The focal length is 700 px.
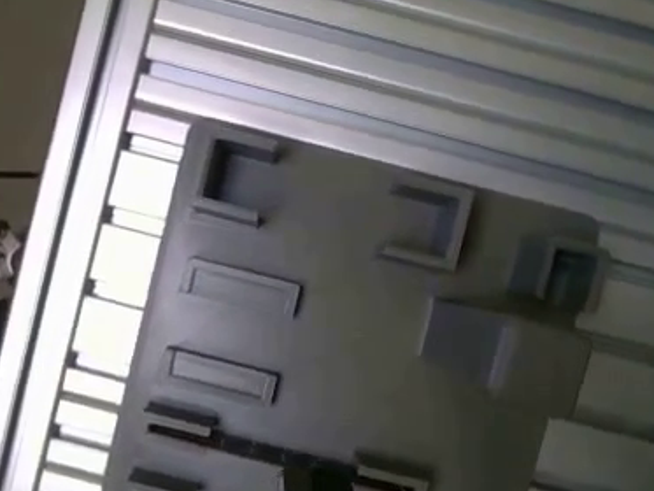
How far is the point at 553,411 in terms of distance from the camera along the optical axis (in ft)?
0.741

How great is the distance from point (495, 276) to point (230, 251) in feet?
0.445

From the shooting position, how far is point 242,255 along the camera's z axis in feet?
1.154

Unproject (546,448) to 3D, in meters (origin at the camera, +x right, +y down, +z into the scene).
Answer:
(0.115, 0.107, 0.370)

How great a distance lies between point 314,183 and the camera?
358 millimetres

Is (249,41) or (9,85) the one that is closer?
(249,41)

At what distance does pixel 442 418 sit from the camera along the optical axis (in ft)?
1.179

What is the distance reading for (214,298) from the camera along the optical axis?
1.135 feet

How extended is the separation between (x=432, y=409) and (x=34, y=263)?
0.221 meters

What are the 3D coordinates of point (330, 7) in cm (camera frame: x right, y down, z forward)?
(0.1, -12.1, 36.8)

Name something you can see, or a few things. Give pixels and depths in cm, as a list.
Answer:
- thin dark strip (242, 446): 34.4 cm

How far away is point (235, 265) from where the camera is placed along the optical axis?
0.351 metres

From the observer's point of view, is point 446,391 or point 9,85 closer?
point 446,391

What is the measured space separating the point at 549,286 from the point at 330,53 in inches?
6.37

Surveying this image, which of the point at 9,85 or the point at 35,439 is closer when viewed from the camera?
the point at 35,439

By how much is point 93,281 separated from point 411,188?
0.171 meters

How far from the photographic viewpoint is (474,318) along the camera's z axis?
26.8 centimetres

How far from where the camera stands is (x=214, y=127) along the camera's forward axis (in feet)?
1.045
